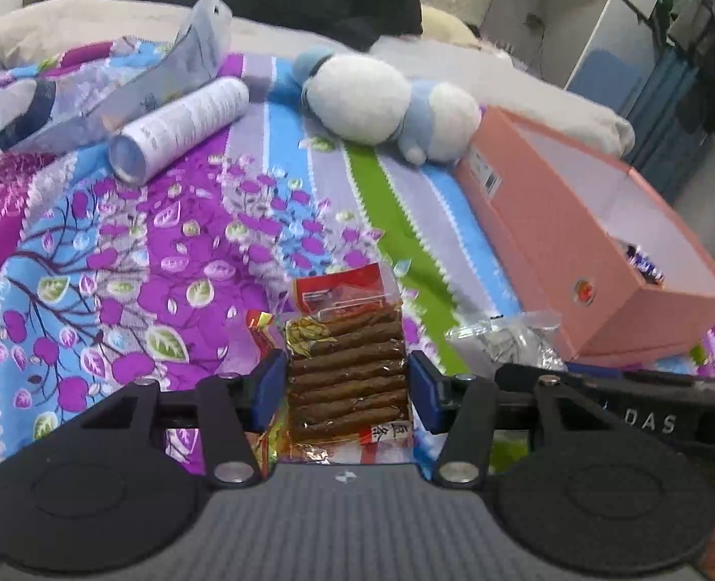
Tell me the distance from the camera to point (455, 316).
A: 19 cm
B: 32 cm
B
Next: depth of point (520, 155) minus depth of point (649, 321).
A: 36 cm
B: 10 cm
C: 19 cm
B
Depth of point (145, 429) from the viewer?
A: 4 cm
B: 7 cm
B
What depth would a depth sensor at the camera report for point (184, 176)?
A: 33 cm
B: 19 cm
A
which one closer to camera, point (353, 372) or point (413, 153)?
A: point (413, 153)
B: point (353, 372)
B
Can you measure point (520, 155) to point (649, 321)?
A: 5 cm
B: 45 cm
C: 11 cm
D: 22 cm
D
